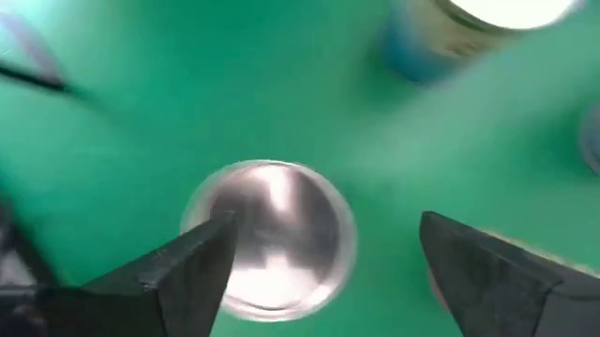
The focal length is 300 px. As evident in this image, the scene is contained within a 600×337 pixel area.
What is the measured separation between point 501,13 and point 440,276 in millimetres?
109

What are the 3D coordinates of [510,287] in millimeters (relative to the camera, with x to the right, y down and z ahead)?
(46, 26, 66)

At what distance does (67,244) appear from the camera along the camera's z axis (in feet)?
0.728

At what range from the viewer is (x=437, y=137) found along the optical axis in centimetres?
21.1

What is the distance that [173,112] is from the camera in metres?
0.217

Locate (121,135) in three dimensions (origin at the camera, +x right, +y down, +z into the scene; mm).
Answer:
(-131, -26, 219)

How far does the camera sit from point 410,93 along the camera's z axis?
0.211 metres

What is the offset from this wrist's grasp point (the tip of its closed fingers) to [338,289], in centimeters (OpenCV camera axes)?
(1.6, 6.5, 10.7)

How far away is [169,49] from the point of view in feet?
0.708

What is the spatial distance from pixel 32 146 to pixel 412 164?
0.905 feet

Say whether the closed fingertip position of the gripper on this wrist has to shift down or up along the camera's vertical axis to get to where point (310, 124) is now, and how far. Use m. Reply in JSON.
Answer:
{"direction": "up", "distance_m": 0.052}

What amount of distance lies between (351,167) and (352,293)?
0.090 m

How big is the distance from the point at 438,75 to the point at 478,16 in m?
0.069

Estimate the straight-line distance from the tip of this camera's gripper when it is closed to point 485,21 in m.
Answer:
0.106

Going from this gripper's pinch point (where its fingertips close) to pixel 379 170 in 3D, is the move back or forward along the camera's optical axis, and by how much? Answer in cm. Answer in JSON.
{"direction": "forward", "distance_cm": 10.3}

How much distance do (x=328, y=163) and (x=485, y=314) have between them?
148mm

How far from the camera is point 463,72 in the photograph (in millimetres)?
209

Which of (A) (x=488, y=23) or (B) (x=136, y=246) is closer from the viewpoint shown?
(A) (x=488, y=23)

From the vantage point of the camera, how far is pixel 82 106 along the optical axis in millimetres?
219

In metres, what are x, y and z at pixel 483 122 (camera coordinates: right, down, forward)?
(0.125, -0.034, 0.209)

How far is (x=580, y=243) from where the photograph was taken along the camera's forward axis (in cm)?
20.9

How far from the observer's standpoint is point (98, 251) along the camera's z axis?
0.726ft

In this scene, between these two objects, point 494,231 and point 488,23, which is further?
point 494,231

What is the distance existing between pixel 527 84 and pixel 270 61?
0.586 feet
